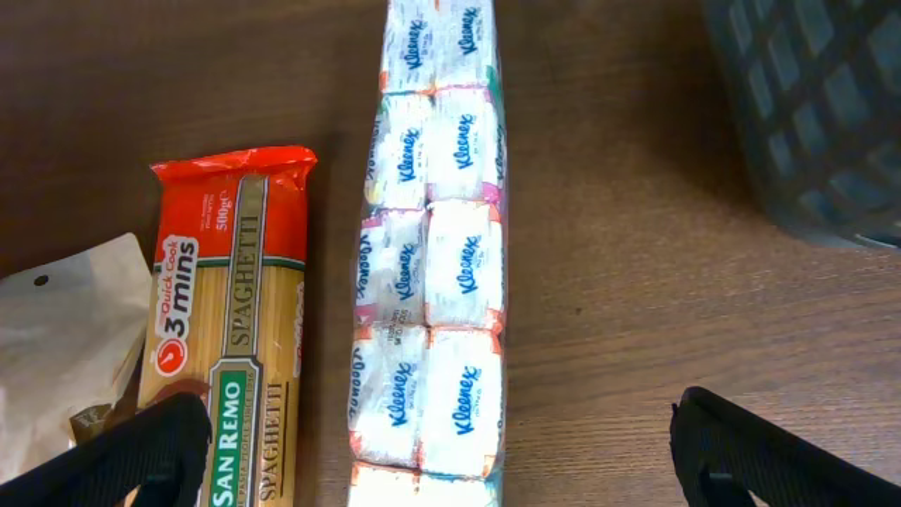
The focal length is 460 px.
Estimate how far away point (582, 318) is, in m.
0.239
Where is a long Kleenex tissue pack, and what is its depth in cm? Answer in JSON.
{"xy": [427, 402], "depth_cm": 17.2}
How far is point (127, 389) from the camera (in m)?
0.260
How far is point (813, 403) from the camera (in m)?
0.213
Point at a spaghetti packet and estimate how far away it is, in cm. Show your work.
Pixel: (230, 255)
Endpoints: (149, 319), (301, 329)
Span in the image = √((301 − 149)² + (329 − 319)²) = 152 px
Real span ≈ 8.0 cm
Distance from the camera = focal length × real span / span in the image = 460 × 8.0 / 152 = 24.2 cm
